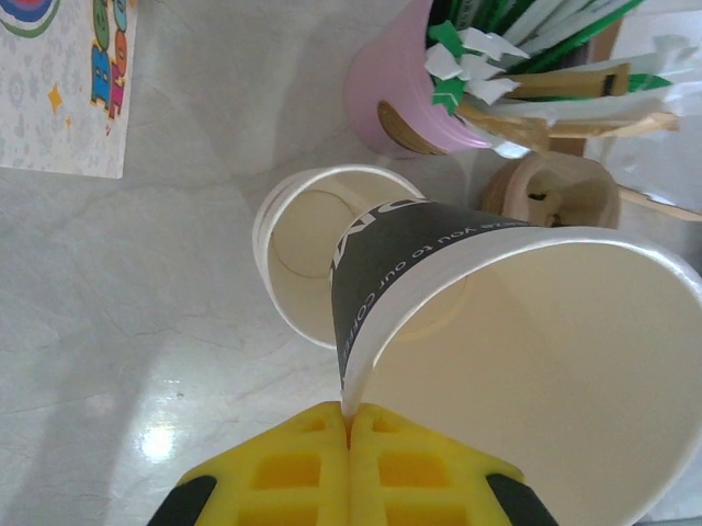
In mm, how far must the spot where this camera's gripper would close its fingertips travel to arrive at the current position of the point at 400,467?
23

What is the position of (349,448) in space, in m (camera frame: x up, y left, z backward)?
(-0.030, -0.001, -0.071)

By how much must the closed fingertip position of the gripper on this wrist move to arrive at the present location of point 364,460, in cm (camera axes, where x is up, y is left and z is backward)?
(0.5, -0.2, 2.6)

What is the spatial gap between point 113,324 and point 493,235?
0.34 m

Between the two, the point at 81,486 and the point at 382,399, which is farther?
the point at 81,486

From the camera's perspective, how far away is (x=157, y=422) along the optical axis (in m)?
0.37

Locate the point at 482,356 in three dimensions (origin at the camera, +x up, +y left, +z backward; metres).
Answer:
(-0.034, -0.050, -0.158)

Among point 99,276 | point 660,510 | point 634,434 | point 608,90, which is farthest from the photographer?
point 660,510

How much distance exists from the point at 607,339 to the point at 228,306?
0.30 m

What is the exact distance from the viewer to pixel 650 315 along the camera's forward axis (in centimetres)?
10.1

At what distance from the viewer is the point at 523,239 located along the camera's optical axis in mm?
78

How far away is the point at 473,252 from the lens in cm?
8.2

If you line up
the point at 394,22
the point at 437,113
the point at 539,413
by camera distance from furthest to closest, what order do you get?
the point at 394,22, the point at 437,113, the point at 539,413

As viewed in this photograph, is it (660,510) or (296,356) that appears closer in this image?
(296,356)

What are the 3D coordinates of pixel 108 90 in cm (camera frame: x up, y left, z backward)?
(10.7, 14.6, -26.3)

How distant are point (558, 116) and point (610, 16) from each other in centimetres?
5.8

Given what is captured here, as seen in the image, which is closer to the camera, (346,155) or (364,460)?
(364,460)

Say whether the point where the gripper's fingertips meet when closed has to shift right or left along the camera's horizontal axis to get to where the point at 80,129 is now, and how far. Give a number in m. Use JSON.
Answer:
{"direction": "left", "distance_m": 0.142}

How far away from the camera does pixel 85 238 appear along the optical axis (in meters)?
0.33

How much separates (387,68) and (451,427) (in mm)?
214

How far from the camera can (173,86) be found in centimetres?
32.8

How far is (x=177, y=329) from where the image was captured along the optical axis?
0.36m

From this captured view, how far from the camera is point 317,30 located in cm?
34.8

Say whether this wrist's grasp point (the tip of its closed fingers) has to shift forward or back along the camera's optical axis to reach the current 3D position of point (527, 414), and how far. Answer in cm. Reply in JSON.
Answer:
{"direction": "forward", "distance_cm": 4.3}

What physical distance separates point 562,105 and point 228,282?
0.894 feet

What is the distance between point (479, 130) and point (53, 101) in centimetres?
19.6

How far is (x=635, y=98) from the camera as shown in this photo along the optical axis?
18.7cm
